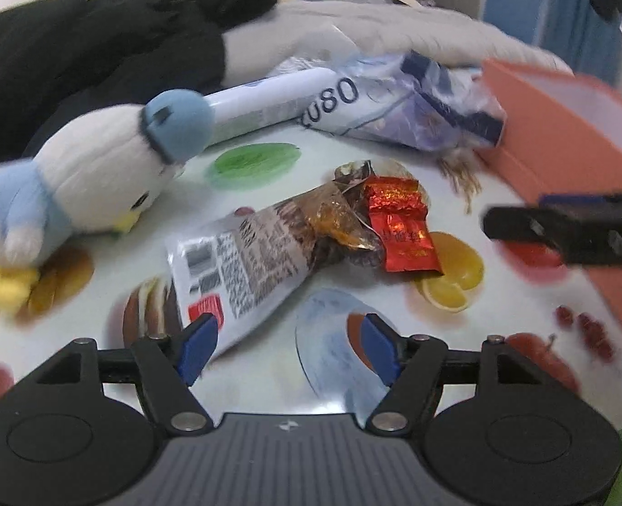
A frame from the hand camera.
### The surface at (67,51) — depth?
Its depth is about 31.5 centimetres.

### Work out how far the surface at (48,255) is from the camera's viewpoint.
About 22.7 centimetres from the camera.

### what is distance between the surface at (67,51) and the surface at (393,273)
That's roughly 49.2 centimetres.

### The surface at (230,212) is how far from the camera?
Roughly 29.9 centimetres.

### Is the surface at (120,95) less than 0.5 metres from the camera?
yes

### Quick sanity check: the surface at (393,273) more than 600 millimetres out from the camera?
no

